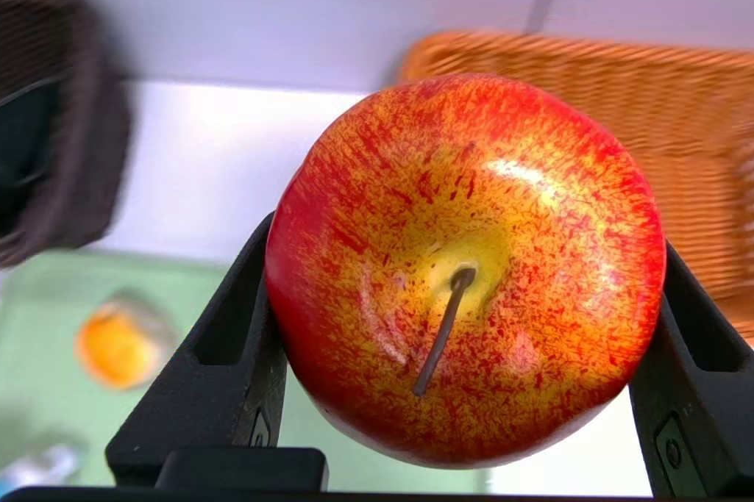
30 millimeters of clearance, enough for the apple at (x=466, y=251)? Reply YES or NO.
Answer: NO
